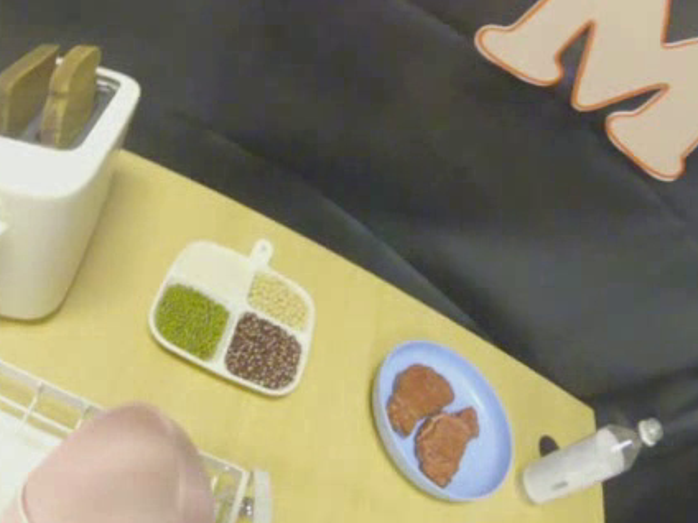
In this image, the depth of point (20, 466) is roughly 31 cm.
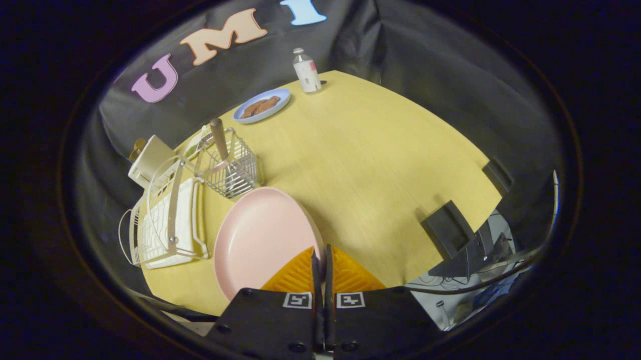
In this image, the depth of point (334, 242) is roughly 23 cm.
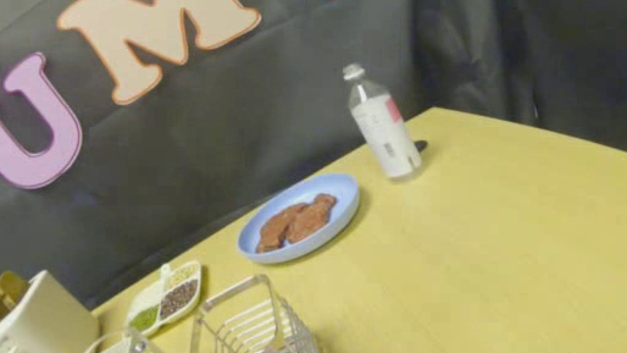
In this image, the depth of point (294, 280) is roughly 48 cm.
